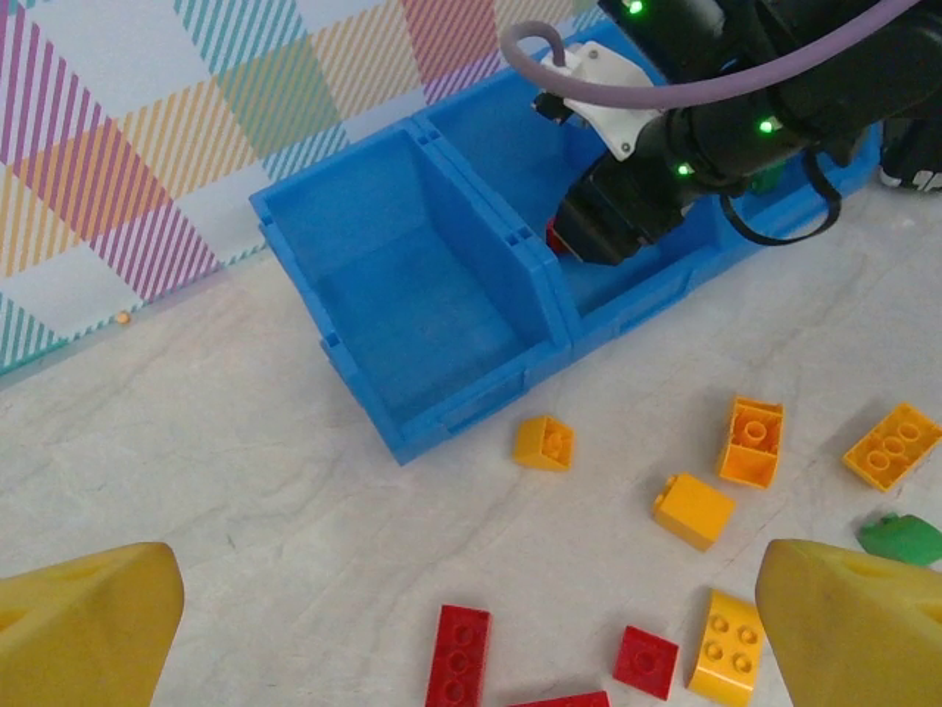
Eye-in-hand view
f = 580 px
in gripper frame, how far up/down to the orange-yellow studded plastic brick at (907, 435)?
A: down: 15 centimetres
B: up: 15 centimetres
A
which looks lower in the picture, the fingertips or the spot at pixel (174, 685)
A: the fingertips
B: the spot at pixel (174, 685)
B
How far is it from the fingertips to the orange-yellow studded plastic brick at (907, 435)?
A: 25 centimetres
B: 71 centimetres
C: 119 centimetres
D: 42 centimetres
D
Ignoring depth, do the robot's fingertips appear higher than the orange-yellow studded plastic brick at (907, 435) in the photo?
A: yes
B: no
B
